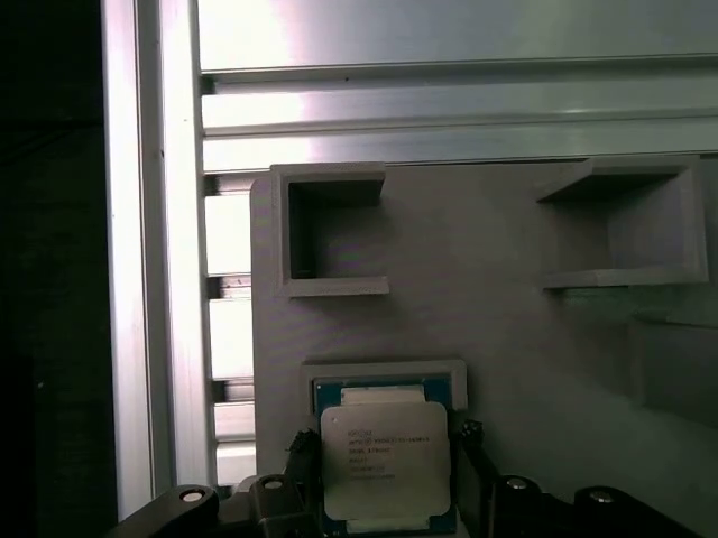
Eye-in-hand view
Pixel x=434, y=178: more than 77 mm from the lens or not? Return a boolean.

true

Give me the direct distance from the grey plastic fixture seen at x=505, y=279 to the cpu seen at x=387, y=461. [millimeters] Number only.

78

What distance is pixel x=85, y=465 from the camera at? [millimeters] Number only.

980

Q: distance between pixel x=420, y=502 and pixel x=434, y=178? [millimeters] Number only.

115

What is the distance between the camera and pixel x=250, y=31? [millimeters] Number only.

174

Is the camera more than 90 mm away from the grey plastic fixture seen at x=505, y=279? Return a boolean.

true

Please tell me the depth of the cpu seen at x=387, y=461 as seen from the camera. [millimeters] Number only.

145

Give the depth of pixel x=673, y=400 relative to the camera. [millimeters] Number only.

149

